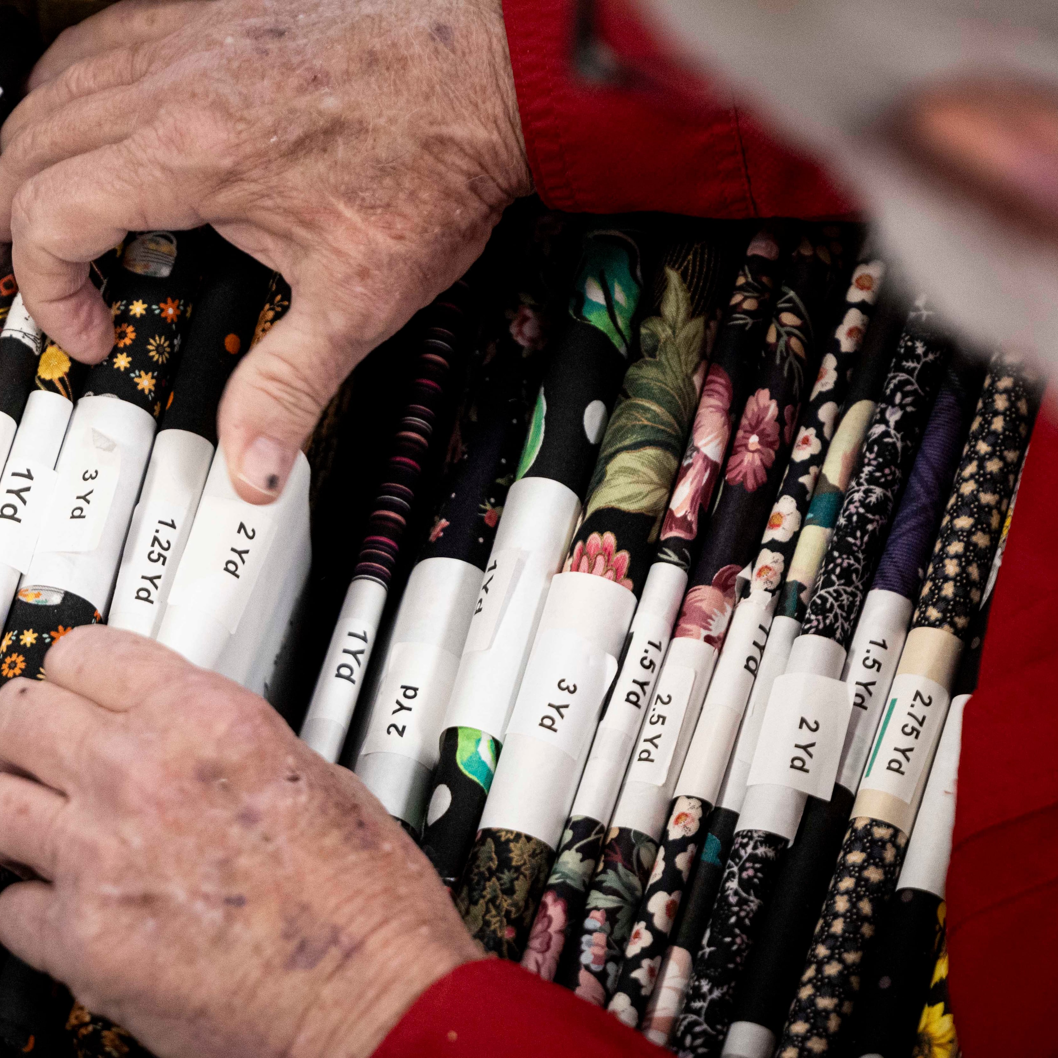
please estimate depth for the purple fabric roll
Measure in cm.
46.6 centimetres

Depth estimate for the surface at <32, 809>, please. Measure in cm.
43.5 centimetres

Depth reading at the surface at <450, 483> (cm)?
51.7 centimetres

